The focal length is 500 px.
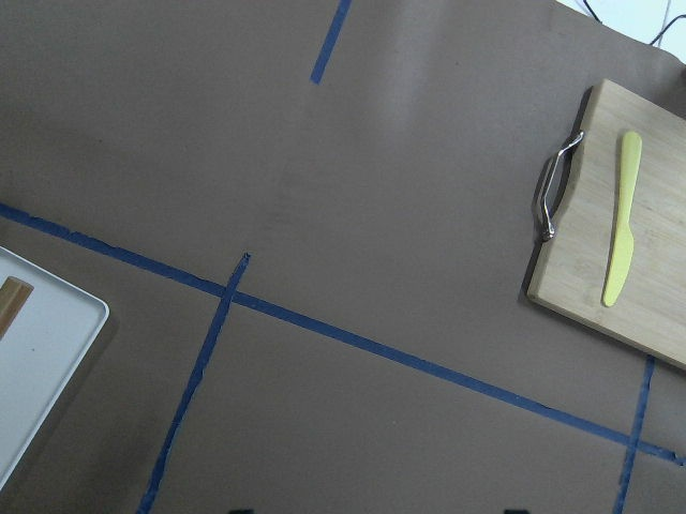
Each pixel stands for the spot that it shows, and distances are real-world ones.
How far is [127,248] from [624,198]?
17.93 inches

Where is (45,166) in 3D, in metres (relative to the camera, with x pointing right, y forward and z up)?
(-0.241, 0.402, 0.076)

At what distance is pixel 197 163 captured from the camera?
0.425 metres

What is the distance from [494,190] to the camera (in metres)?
0.475

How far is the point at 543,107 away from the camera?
498 millimetres

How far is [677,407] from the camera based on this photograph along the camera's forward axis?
48.3 centimetres

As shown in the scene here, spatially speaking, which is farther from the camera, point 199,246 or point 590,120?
point 590,120

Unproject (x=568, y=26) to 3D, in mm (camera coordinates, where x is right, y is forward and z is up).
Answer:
(234, 516, 243)

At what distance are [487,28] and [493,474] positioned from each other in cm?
42.6

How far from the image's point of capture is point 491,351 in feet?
1.490

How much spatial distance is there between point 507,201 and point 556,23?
204 mm

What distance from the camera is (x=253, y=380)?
1.349ft

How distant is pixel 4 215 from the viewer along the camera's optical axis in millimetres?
391

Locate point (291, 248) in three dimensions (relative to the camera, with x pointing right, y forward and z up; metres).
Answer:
(-0.045, 0.431, 0.009)

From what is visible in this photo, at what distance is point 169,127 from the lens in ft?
1.393

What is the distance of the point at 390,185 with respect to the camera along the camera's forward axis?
0.456 metres

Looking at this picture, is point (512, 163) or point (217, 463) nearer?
point (217, 463)

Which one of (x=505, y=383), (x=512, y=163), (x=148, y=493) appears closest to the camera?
(x=148, y=493)

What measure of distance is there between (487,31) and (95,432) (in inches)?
19.87

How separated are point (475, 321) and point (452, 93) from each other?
0.718 ft

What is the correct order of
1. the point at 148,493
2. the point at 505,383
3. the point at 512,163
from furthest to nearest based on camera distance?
1. the point at 512,163
2. the point at 505,383
3. the point at 148,493

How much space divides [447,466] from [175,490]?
0.742 ft

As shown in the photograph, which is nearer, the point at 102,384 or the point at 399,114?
the point at 102,384
